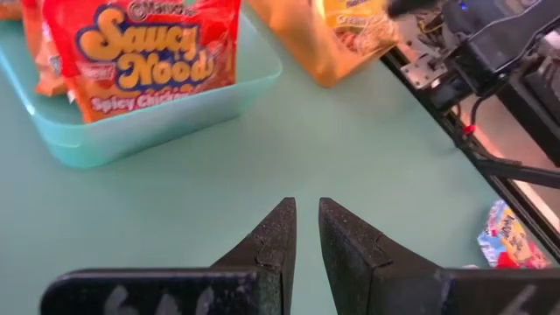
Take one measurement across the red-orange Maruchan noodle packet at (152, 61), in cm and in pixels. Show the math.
True size: about 12.6 cm
Opposite edges: (62, 61), (234, 61)
Size in the image = 234 - 62 = 172 px
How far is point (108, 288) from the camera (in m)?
0.035
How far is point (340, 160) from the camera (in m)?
0.345
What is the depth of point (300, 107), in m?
0.355
